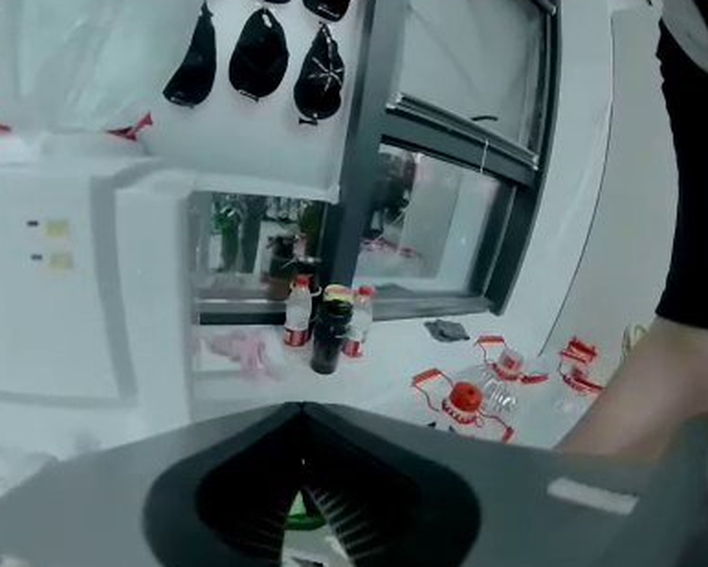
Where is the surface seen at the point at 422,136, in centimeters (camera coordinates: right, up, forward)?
(22.4, 44.5, 79.4)

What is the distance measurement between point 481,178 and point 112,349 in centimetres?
130.3

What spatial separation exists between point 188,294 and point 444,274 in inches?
49.15

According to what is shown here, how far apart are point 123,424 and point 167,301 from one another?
0.083 m

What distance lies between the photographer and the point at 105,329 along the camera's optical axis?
82 millimetres

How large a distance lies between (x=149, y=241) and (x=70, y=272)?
1.29 inches

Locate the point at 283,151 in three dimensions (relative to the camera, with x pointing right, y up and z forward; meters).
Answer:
(-0.186, 0.367, 0.694)

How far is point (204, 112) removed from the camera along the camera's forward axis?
559 mm

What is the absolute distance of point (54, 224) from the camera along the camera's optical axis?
5.9cm

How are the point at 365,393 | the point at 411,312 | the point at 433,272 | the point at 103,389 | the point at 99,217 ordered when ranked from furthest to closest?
the point at 433,272, the point at 411,312, the point at 365,393, the point at 103,389, the point at 99,217

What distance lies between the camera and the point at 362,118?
660mm

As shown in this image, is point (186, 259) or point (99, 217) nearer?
point (99, 217)

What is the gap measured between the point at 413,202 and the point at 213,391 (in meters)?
0.872

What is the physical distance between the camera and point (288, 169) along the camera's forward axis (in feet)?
2.375

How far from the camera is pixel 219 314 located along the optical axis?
2.413 feet

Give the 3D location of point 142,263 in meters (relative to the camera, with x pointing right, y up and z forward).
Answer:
(-0.077, 0.007, 0.083)

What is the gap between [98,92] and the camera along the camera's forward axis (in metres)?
0.108

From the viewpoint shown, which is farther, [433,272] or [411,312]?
[433,272]

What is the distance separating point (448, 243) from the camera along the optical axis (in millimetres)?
1176

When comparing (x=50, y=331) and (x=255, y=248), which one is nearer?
(x=50, y=331)

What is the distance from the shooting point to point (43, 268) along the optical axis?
0.061 metres

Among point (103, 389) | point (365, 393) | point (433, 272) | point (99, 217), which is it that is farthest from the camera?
point (433, 272)

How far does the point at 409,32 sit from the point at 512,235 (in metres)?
0.941
